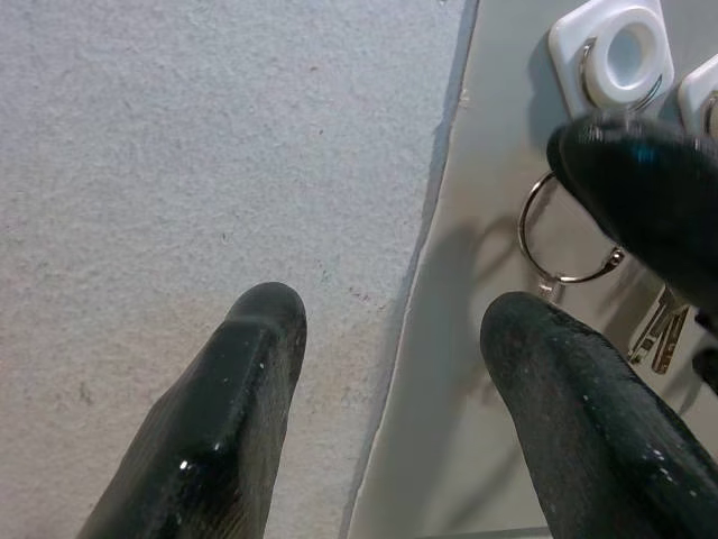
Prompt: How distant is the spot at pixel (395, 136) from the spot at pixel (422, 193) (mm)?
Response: Straight line: 22 millimetres.

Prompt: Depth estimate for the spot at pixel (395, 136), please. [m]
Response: Roughly 0.154 metres from the viewpoint.

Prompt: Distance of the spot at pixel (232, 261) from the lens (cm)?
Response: It's 15.2 centimetres away.

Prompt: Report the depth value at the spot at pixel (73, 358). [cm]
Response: About 14.9 centimetres.

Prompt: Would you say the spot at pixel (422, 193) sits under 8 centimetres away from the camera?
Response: No.

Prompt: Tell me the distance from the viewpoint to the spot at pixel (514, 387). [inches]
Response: It's 3.6 inches away.

